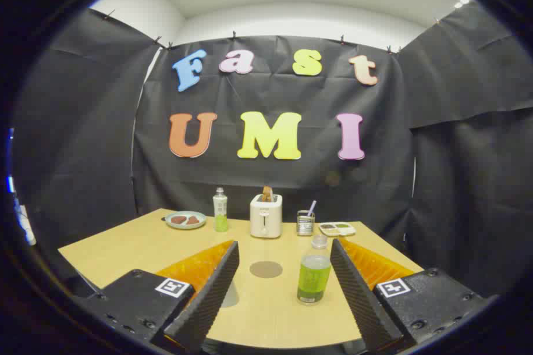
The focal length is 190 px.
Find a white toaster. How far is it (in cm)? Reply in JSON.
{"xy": [266, 216], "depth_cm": 66.7}
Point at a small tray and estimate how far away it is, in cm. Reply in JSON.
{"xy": [337, 229], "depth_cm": 75.3}
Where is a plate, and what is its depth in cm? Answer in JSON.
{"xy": [185, 220], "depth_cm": 72.4}
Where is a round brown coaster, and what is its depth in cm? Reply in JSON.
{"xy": [266, 269], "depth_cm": 43.5}
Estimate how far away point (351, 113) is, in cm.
103.1
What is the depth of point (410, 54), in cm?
87.7
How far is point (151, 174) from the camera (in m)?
0.924
